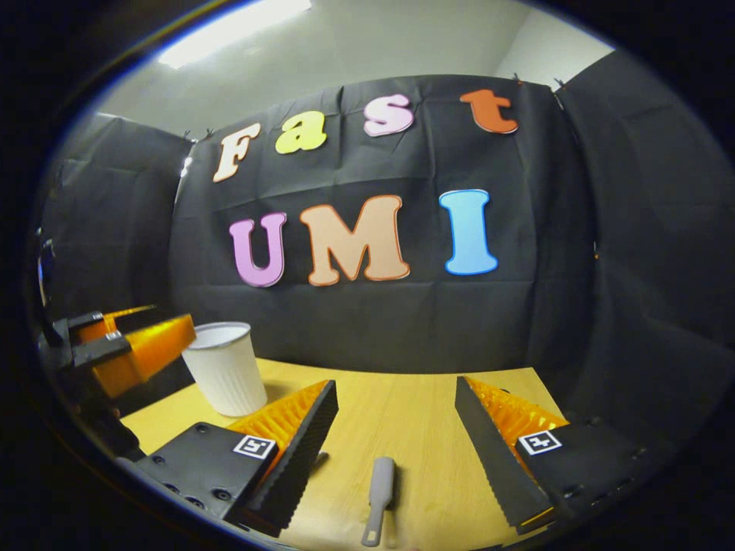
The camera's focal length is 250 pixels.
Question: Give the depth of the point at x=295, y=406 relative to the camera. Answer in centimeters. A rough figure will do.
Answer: 10 cm

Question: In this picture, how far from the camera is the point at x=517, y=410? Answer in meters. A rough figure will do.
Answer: 0.08 m

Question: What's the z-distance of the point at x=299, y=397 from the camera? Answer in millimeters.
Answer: 110 mm

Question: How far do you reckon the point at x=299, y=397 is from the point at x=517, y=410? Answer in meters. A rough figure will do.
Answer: 0.10 m

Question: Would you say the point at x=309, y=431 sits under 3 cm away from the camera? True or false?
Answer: false

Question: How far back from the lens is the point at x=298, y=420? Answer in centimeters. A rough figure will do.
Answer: 9 cm

